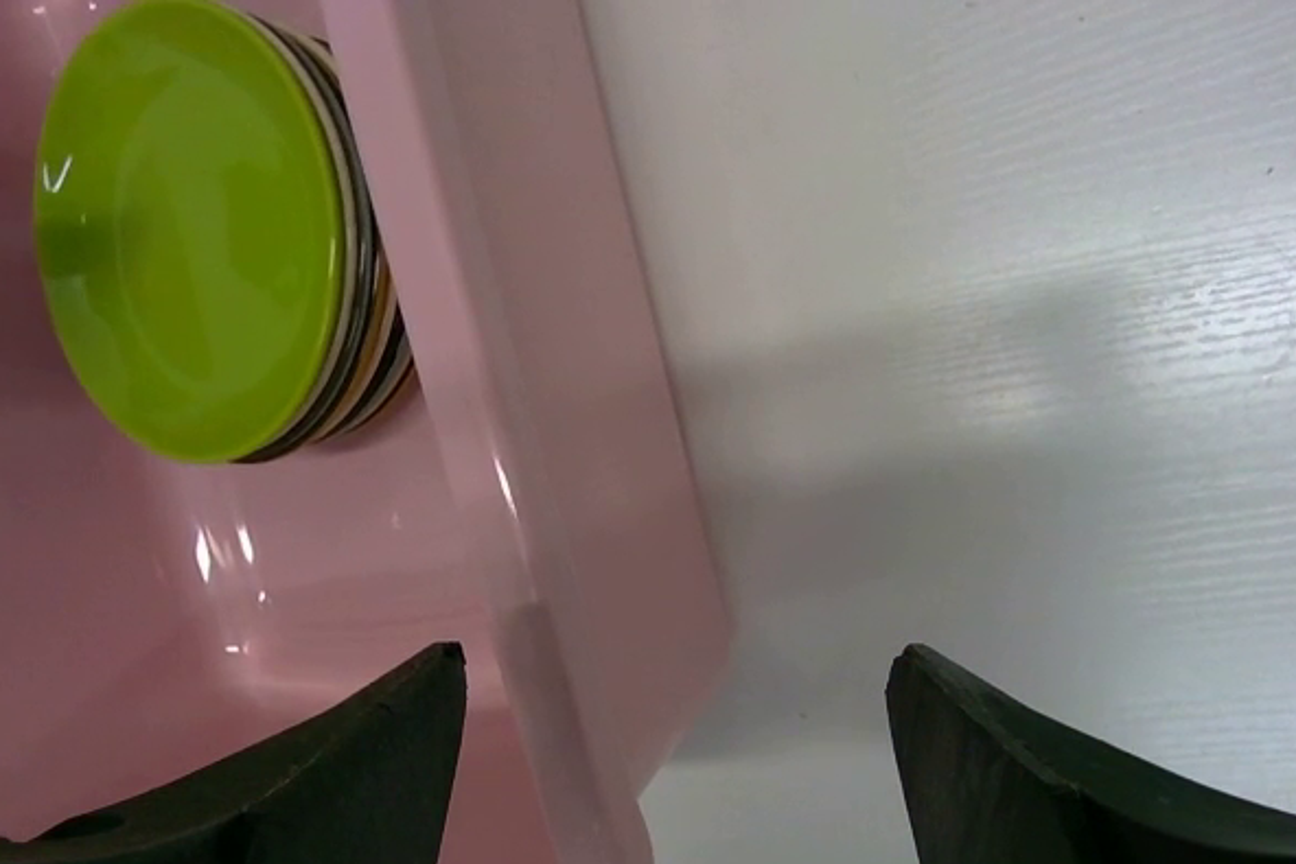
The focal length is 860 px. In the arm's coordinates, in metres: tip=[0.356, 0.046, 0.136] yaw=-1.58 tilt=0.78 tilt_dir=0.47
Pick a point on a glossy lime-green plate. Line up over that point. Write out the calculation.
Glossy lime-green plate: at (187, 191)
Where the gripper would land: (869, 527)
Gap right in the image ≈ -0.222 m
Gap up in the image ≈ 0.112 m
Image right, in the arm's axes = (cos(yaw), sin(yaw)) = (cos(-1.58), sin(-1.58)) = (-0.009, -1.000)
Image up, in the arm's axes = (-sin(yaw), cos(yaw)) = (1.000, -0.009)
Move = gap right * image right + gap up * image up = -0.222 * (-0.009, -1.000) + 0.112 * (1.000, -0.009) = (0.114, 0.221) m
Goal = tip + move = (0.356, 0.046) + (0.114, 0.221) = (0.470, 0.267) m
Length of the move = sqrt(0.114^2 + 0.221^2) = 0.249 m
Lined up to begin with (within 0.02 m)? 0.249 >= 0.02, so no
